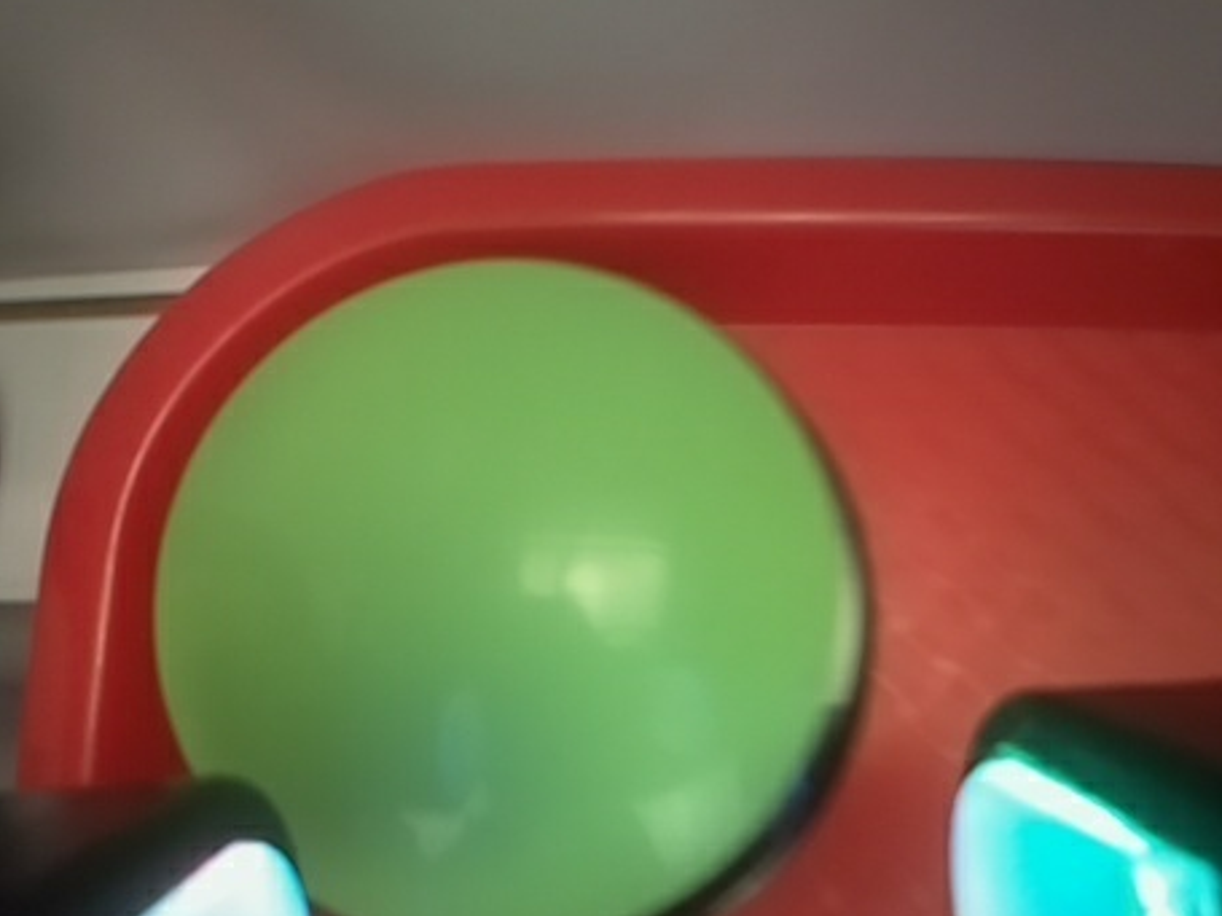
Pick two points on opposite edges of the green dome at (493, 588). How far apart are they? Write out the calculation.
True size ≈ 7.2 cm
Endpoints: (272, 352), (750, 861)
Size in the image = √((750 − 272)² + (861 − 352)²) = 698 px
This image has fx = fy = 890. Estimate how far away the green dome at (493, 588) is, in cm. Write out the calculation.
Depth = focal length × true size / size in the image = 890 × 7.2 / 698 = 9.2 cm
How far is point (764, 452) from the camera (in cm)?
9.0
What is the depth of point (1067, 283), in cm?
12.3
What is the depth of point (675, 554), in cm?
8.6
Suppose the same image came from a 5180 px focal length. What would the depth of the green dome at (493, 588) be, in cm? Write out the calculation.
Depth = focal length × true size / size in the image = 5180 × 7.2 / 698 = 53.4 cm
